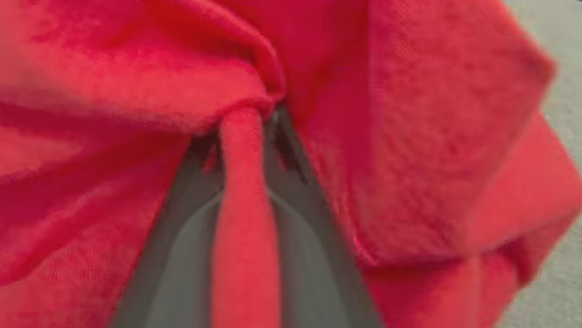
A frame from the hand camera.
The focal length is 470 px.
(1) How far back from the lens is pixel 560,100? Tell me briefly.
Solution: Pixel 560,100 sits 22.4 cm from the camera.
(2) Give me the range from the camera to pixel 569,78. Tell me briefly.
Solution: By my estimate, pixel 569,78 is 23.5 cm from the camera.
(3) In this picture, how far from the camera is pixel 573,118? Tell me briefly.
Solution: By my estimate, pixel 573,118 is 21.8 cm from the camera.
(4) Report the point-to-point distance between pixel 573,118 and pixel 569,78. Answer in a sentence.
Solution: The direct distance between pixel 573,118 and pixel 569,78 works out to 2.8 cm.
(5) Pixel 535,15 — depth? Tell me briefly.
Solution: Pixel 535,15 lies at roughly 26.5 cm from the camera.
